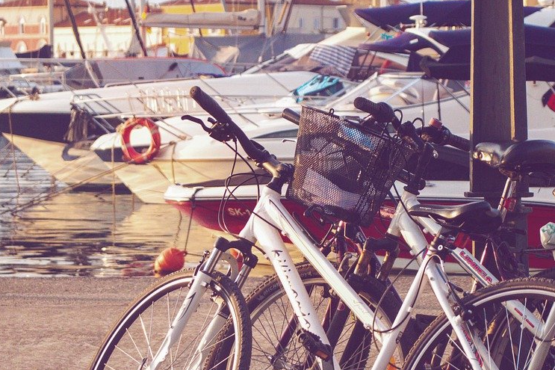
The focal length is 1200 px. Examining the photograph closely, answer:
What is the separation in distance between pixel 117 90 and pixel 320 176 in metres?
17.5

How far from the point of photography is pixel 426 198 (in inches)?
424

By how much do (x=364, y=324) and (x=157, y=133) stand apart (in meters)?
12.5

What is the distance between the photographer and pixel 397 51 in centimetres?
1290

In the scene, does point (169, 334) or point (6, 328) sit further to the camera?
point (6, 328)

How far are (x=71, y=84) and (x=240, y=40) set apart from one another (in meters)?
4.85

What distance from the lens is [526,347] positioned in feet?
10.8

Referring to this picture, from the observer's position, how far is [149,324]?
4065 mm

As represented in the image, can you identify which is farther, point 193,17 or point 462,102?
point 193,17

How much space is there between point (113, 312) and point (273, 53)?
22.6m

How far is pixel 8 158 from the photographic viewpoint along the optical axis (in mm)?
31840

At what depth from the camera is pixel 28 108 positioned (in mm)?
23119

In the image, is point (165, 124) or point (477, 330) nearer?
point (477, 330)

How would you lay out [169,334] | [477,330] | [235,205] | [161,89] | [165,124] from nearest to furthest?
[477,330] → [169,334] → [235,205] → [165,124] → [161,89]

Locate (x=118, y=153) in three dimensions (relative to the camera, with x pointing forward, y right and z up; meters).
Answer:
(18.88, -2.49, 0.49)

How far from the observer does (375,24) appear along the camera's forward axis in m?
15.2

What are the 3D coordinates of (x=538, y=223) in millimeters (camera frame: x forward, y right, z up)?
(10993, 2417, -351)

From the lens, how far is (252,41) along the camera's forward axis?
30.0m

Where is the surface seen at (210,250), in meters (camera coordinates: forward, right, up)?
(3.94, -0.22, -0.22)

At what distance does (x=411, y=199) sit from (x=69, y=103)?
793 inches

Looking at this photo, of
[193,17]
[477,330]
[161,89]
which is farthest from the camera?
[193,17]

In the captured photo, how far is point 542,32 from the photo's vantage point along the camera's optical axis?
11.8 metres

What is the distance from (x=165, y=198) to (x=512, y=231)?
30.7ft
